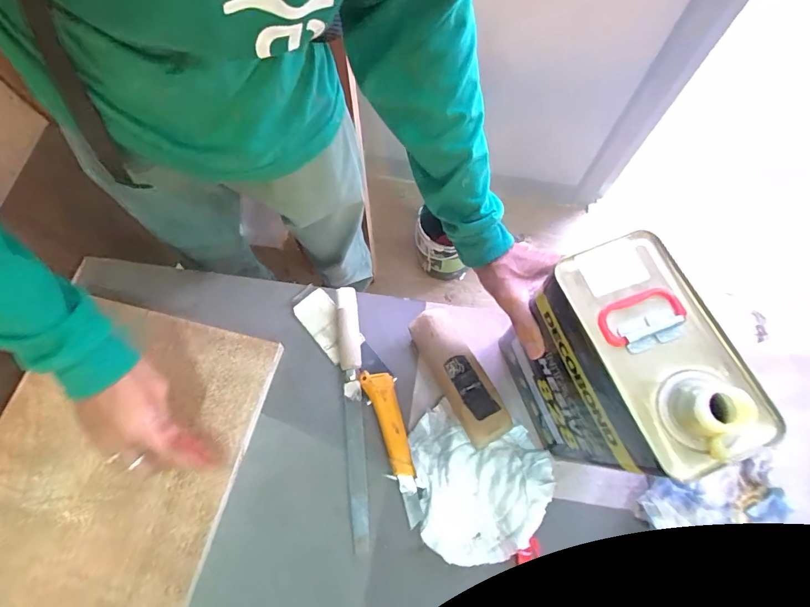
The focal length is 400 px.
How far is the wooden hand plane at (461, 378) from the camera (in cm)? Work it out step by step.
Edge pixels: (421, 313), (498, 438)
Real span parallel to the image plane: about 18.1 cm
Apparent span = sqrt((498 - 421)^2 + (438 - 313)^2) = 147 px
Distance from the camera = focal length * real span / apparent span = 400 * 18.1 / 147 = 49.3 cm
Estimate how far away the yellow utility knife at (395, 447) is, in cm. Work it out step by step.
Edge pixels: (366, 370), (420, 524)
Real span parallel to the image plane: about 19.7 cm
Apparent span = sqrt((420 - 366)^2 + (524 - 370)^2) = 163 px
Distance from the camera = focal length * real span / apparent span = 400 * 19.7 / 163 = 48.3 cm
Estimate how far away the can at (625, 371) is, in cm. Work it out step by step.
Edge pixels: (556, 264), (701, 476)
Real span parallel to the image plane: about 24.4 cm
Apparent span = sqrt((701 - 556)^2 + (476 - 264)^2) = 257 px
Distance from the camera = focal length * real span / apparent span = 400 * 24.4 / 257 = 38.0 cm
